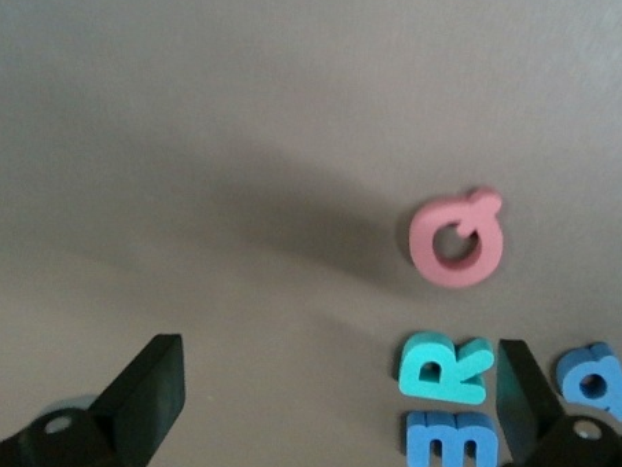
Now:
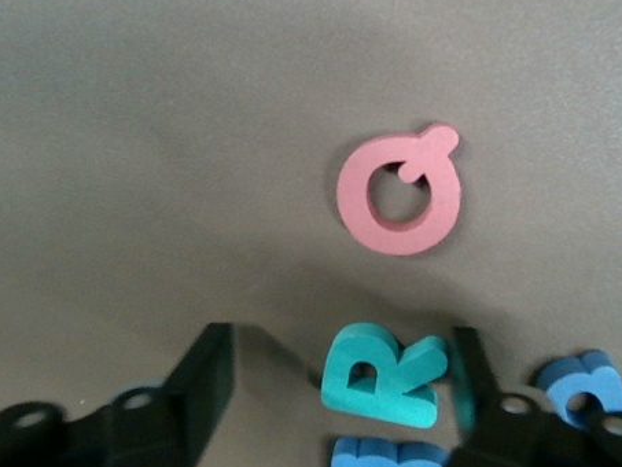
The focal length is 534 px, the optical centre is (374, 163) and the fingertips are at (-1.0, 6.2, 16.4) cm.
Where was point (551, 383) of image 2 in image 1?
[569, 369]
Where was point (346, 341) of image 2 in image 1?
[418, 348]
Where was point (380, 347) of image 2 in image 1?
[443, 351]
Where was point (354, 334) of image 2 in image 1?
[423, 342]
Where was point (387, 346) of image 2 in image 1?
[449, 350]
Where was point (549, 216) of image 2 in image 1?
[569, 250]
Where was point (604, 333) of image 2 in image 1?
[608, 330]
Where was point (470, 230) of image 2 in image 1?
[508, 262]
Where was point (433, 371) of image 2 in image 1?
[483, 365]
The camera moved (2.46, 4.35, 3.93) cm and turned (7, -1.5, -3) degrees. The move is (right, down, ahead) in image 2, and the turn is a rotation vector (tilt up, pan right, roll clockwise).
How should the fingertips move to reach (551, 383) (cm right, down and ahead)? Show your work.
Match in image 1: (569, 369)
Lens distortion: small
With the camera's turn undone = (569, 369) rotated by (-7, 1.5, 3) degrees = (583, 462)
Disparity in y = 462 - 383 = 79 px
Pixels from centre = 462 - 163 = 299 px
Depth = (focal length * move down - pixels from centre * move ahead) / disparity = (534 * 4.35 - 299 * 3.93) / 79 = (2322.9 - 1175.07) / 79 = 1147.83 / 79 = 14.5 cm
Right of the camera = (x - centre x) * depth / focal length = (551 - 374) * 14.5 / 534 = 4.8 cm
Down from the camera = (y - centre y) * depth / focal length = (383 - 163) * 14.5 / 534 = 6.0 cm
Offset = (right, down, depth) - fingertips = (4.8, 6.0, 14.5) - (-1.0, 6.2, 16.4) = (5.8, -0.2, -1.9) cm
Between the fingers? no
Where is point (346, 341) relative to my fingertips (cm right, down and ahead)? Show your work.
Match in image 1: (418, 348)
Lens distortion: small
With the camera's turn undone = (418, 348) rotated by (-7, 1.5, 3) degrees = (423, 428)
Disparity in y = 428 - 341 = 87 px
Pixels from centre = 428 - 163 = 265 px
Depth = (focal length * move down - pixels from centre * move ahead) / disparity = (534 * 4.35 - 265 * 3.93) / 87 = (2322.9 - 1041.45) / 87 = 1281.45 / 87 = 14.7 cm
Right of the camera = (x - centre x) * depth / focal length = (346 - 374) * 14.7 / 534 = -0.8 cm
Down from the camera = (y - centre y) * depth / focal length = (341 - 163) * 14.7 / 534 = 4.9 cm
Offset = (right, down, depth) - fingertips = (-0.8, 4.9, 14.7) - (-1.0, 6.2, 16.4) = (0.2, -1.3, -1.7) cm
Between the fingers? maybe
